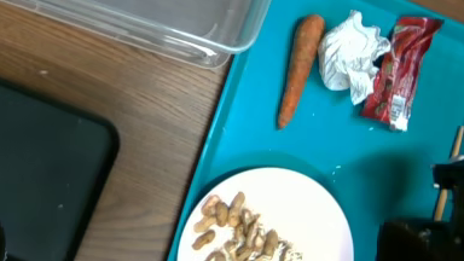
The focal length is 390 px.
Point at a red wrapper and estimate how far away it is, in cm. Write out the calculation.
Position in the image: (388, 104)
Edges: (383, 122), (418, 17)
Span in the image = sqrt((418 - 383)^2 + (122 - 17)^2) = 111 px
Physical span: about 12.5 cm
Distance = focal length * physical span / span in the image = 390 * 12.5 / 111 = 43.9 cm
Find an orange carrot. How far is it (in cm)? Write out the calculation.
Position in the image: (309, 30)
Edges: (285, 126), (314, 15)
Span in the image = sqrt((314 - 285)^2 + (126 - 15)^2) = 115 px
Physical span: about 12.1 cm
Distance = focal length * physical span / span in the image = 390 * 12.1 / 115 = 41.0 cm
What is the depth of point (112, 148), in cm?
39.9
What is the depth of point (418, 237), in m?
0.081
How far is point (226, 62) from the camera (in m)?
0.423
